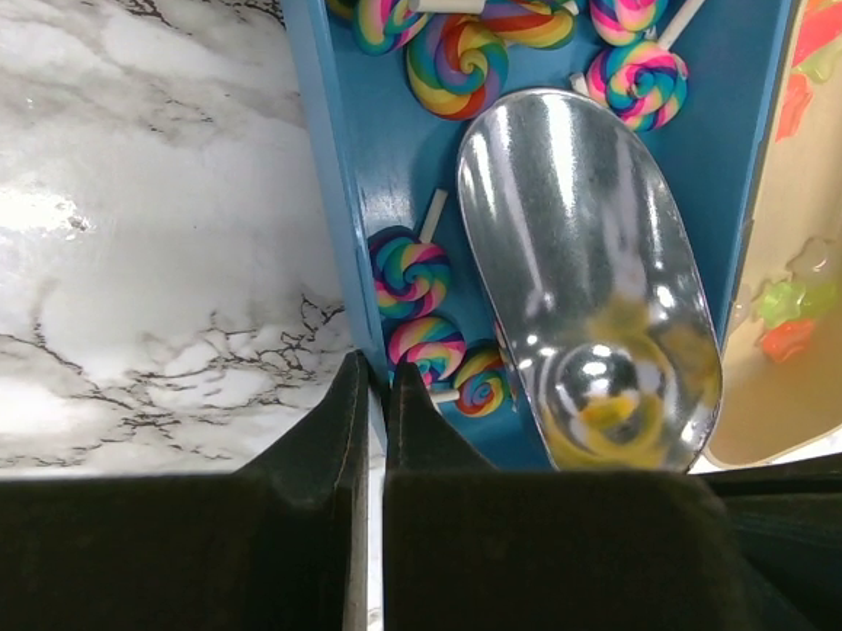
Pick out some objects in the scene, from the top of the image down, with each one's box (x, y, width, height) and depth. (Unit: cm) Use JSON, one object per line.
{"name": "rainbow swirl lollipop", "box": [406, 15, 103, 106], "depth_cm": 13.1}
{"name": "rainbow swirl lollipop", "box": [586, 41, 102, 90], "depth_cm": 14.5}
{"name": "metal scoop", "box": [458, 89, 263, 382], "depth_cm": 15.3}
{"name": "rainbow swirl lollipop", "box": [369, 228, 82, 92], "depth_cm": 15.7}
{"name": "gummy candy", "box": [788, 237, 47, 47], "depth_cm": 22.6}
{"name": "gummy candy", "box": [755, 281, 51, 48], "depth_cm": 22.9}
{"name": "gummy candy", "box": [800, 282, 38, 36], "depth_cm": 23.6}
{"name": "rainbow swirl lollipop", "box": [388, 316, 79, 72], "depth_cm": 17.0}
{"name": "gummy candy", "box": [759, 318, 57, 45], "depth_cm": 24.0}
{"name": "rainbow swirl lollipop", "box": [454, 345, 58, 72], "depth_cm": 18.5}

